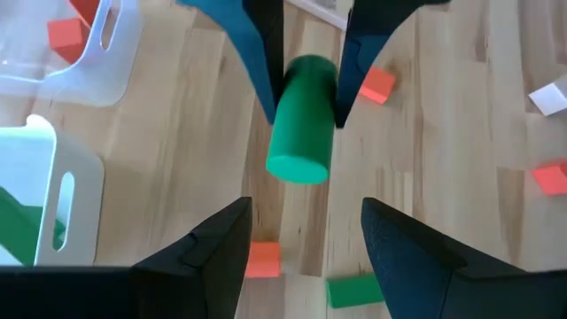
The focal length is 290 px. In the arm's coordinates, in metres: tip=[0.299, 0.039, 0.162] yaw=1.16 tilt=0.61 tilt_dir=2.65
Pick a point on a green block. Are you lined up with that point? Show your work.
Green block: pixel (351, 291)
Going straight down, the gripper lands at: (287, 228)
Error right in the image: about 0.057 m
Error up in the image: about -0.057 m
Image right, in the arm's axes = (cos(yaw), sin(yaw)) = (cos(1.16), sin(1.16)) = (0.399, 0.917)
Image up, in the arm's axes = (-sin(yaw), cos(yaw)) = (-0.917, 0.399)
Move = error right * image right + error up * image up = 0.057 * (0.399, 0.917) + (-0.057) * (-0.917, 0.399) = (0.075, 0.030) m
New position = tip + move = (0.299, 0.039) + (0.075, 0.030) = (0.374, 0.069) m
Length of the move = sqrt(0.075^2 + 0.030^2) = 0.081 m
Lined up (within 0.02 m)? 0.081 >= 0.02, so no
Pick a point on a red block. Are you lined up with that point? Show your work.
Red block: pixel (550, 174)
Going straight down, the gripper lands at: (287, 228)
Error right in the image: about 0.270 m
Error up in the image: about 0.051 m
Image right, in the arm's axes = (cos(yaw), sin(yaw)) = (cos(1.16), sin(1.16)) = (0.399, 0.917)
Image up, in the arm's axes = (-sin(yaw), cos(yaw)) = (-0.917, 0.399)
Move = error right * image right + error up * image up = 0.270 * (0.399, 0.917) + 0.051 * (-0.917, 0.399) = (0.061, 0.268) m
New position = tip + move = (0.299, 0.039) + (0.061, 0.268) = (0.360, 0.307) m
Length of the move = sqrt(0.061^2 + 0.268^2) = 0.275 m
Lined up (within 0.02 m)? 0.275 >= 0.02, so no
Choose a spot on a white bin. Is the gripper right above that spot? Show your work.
White bin: pixel (51, 171)
Going straight down, the gripper lands at: (287, 228)
Error right in the image: about -0.171 m
Error up in the image: about 0.037 m
Image right, in the arm's axes = (cos(yaw), sin(yaw)) = (cos(1.16), sin(1.16)) = (0.399, 0.917)
Image up, in the arm's axes = (-sin(yaw), cos(yaw)) = (-0.917, 0.399)
Move = error right * image right + error up * image up = -0.171 * (0.399, 0.917) + 0.037 * (-0.917, 0.399) = (-0.102, -0.142) m
New position = tip + move = (0.299, 0.039) + (-0.102, -0.142) = (0.197, -0.103) m
Length of the move = sqrt((-0.102)^2 + (-0.142)^2) = 0.175 m
Lined up (within 0.02 m)? 0.175 >= 0.02, so no
